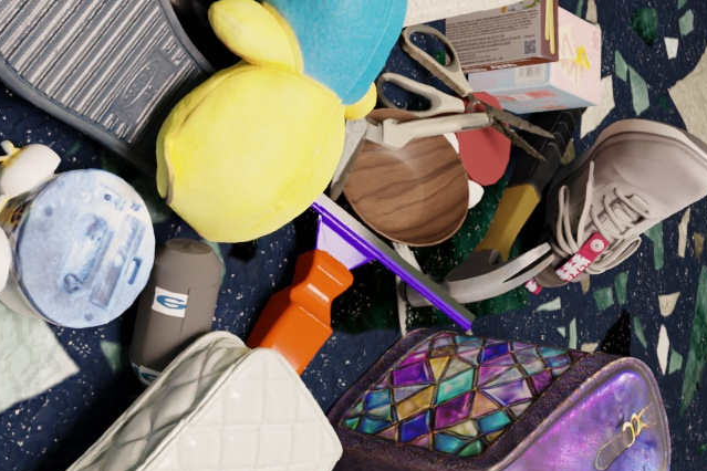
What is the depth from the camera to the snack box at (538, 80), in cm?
96.4
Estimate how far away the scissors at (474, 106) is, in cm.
86.9
